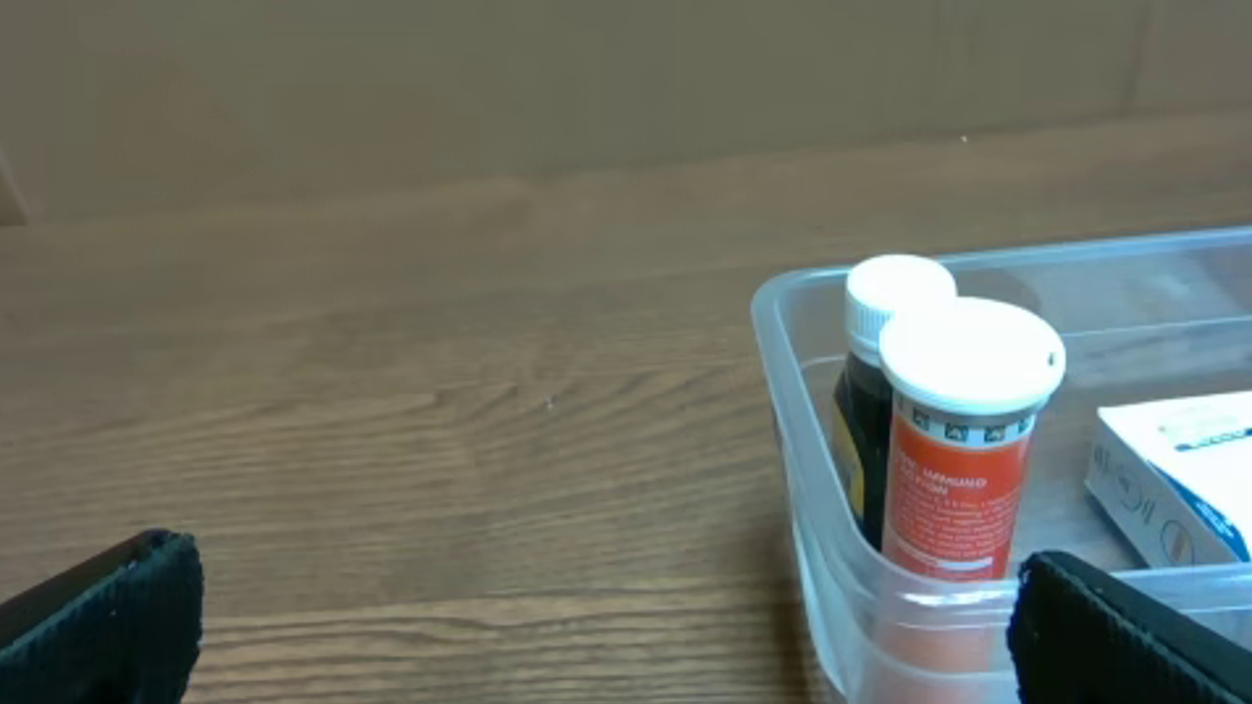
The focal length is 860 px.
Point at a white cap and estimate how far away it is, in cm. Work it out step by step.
Position in the image: (896, 282)
Endpoints: (846, 332), (930, 260)
Size in the image = sqrt((930 - 846)^2 + (332 - 260)^2) = 111 px
Real size: about 3.1 cm
Depth = focal length * real size / size in the image = 860 * 3.1 / 111 = 24.0 cm
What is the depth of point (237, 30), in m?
0.560
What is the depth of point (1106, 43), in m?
0.579
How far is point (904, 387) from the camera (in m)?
0.163
